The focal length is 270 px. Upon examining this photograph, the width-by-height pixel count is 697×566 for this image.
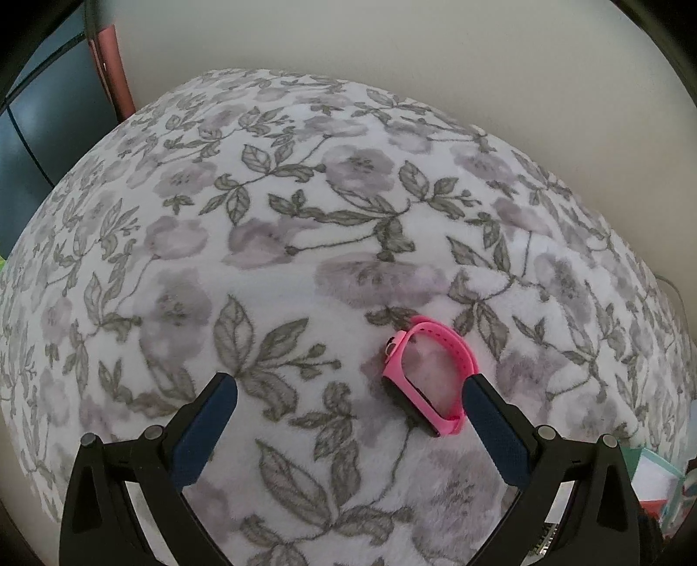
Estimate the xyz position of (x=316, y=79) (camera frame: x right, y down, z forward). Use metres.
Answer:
(-0.048, -0.343, 0.311)

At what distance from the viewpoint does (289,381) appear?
14.0cm

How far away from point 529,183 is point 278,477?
34.6cm

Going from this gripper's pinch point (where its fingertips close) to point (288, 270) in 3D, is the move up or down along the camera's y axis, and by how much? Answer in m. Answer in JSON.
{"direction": "up", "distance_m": 0.051}

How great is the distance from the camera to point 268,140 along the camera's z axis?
0.231 metres

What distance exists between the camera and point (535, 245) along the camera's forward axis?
0.186 m

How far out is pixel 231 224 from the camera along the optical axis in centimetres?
18.4

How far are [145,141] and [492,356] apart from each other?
470mm

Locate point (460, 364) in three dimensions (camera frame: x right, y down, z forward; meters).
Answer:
(0.066, 0.038, 0.143)

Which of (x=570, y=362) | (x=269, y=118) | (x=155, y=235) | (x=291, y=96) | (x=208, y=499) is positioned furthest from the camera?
(x=291, y=96)

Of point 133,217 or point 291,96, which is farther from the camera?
point 291,96

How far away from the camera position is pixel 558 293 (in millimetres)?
169

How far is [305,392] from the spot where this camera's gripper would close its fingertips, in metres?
0.029

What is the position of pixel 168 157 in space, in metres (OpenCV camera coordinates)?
(-0.204, -0.162, 0.225)

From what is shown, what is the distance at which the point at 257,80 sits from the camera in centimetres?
31.8

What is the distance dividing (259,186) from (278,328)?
126 millimetres

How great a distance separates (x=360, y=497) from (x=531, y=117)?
43.2 centimetres

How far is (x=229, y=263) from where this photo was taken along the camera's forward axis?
0.161 metres

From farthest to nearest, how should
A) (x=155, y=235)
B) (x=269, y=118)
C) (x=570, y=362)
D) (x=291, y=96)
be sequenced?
(x=291, y=96)
(x=269, y=118)
(x=155, y=235)
(x=570, y=362)

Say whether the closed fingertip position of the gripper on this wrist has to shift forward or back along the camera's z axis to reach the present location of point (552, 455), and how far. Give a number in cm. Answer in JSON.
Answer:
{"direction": "back", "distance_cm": 8.2}

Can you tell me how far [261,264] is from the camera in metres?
0.155

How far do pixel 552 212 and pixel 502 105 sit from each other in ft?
0.546

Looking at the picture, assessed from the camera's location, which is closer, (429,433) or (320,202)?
(429,433)

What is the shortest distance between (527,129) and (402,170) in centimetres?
22.3

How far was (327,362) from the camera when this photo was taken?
0.145 meters

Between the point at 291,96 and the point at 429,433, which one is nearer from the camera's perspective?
the point at 429,433

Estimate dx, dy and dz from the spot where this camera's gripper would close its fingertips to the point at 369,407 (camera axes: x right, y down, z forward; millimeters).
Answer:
(12, 24, 6)
